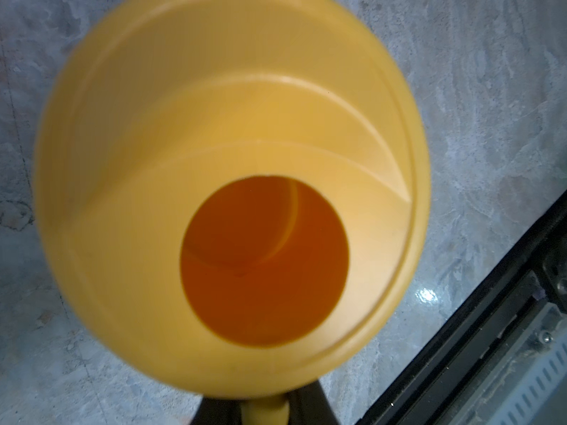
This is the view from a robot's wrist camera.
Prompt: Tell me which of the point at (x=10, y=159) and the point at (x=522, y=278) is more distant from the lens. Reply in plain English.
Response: Of the two, the point at (x=10, y=159) and the point at (x=522, y=278), the farther is the point at (x=522, y=278).

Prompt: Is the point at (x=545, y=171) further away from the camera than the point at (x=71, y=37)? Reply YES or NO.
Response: YES.

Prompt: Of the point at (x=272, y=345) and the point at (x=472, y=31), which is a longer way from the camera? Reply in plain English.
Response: Ranking the point at (x=272, y=345) and the point at (x=472, y=31) by depth, the farther comes out as the point at (x=472, y=31).

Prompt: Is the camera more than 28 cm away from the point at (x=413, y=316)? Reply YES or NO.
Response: NO.

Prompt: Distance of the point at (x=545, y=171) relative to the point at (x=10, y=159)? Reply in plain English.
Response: The straight-line distance between the point at (x=10, y=159) and the point at (x=545, y=171) is 44.4 cm.

